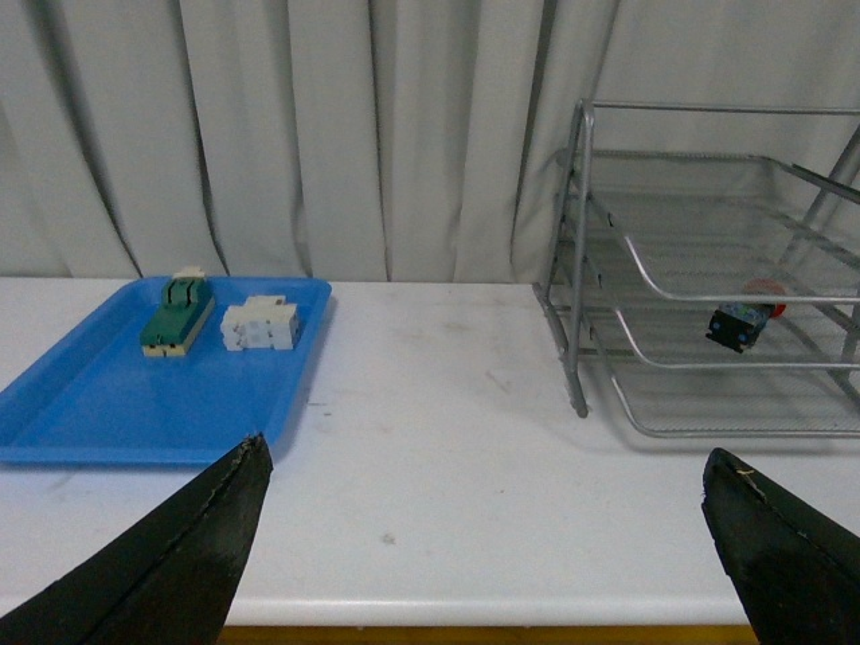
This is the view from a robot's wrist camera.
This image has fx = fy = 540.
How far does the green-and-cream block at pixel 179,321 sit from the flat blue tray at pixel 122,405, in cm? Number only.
11.3
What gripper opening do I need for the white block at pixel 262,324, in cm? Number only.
8.3
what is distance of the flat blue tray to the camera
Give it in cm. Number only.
51.8
